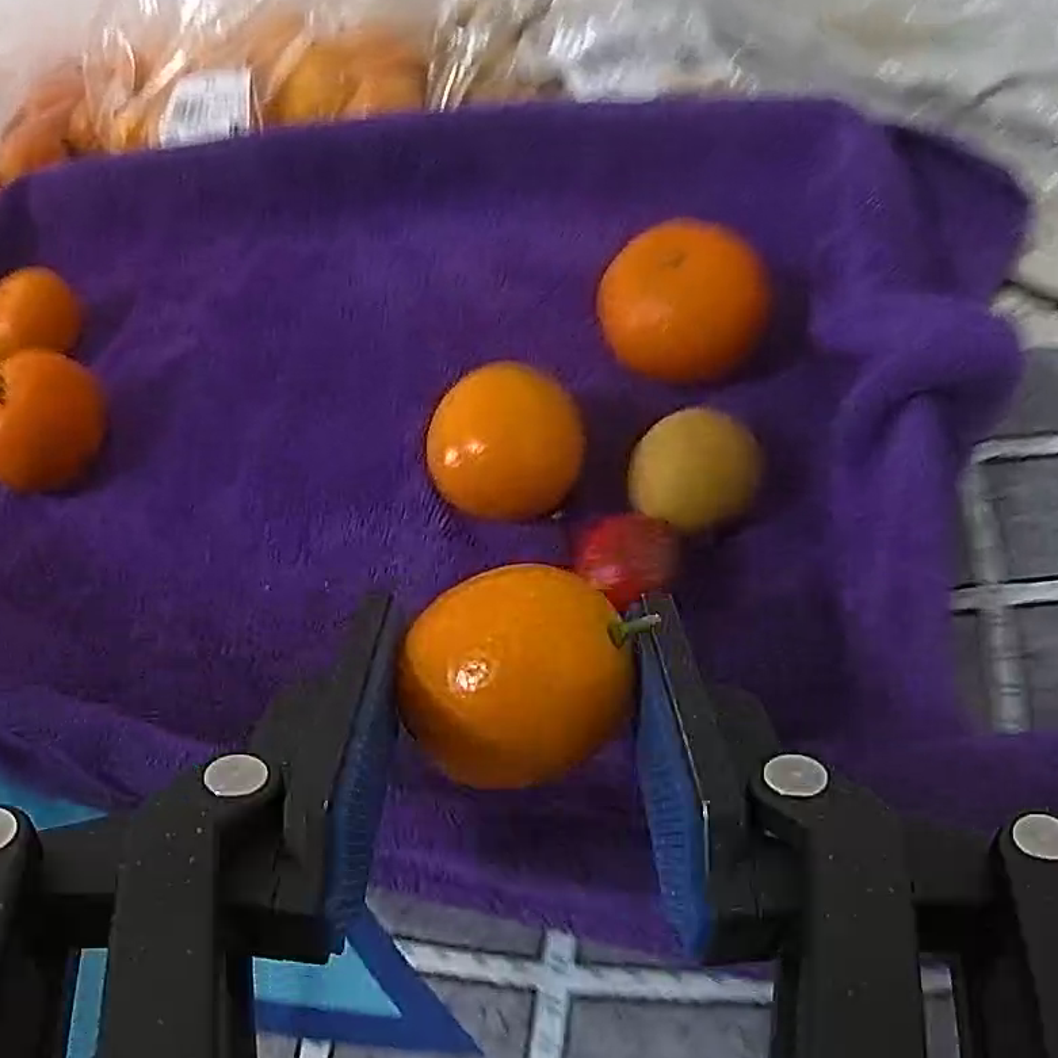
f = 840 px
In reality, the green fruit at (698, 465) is 2.6 cm wide.
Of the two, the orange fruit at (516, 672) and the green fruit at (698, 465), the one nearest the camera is the orange fruit.
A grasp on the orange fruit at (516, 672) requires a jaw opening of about 3.1 cm.
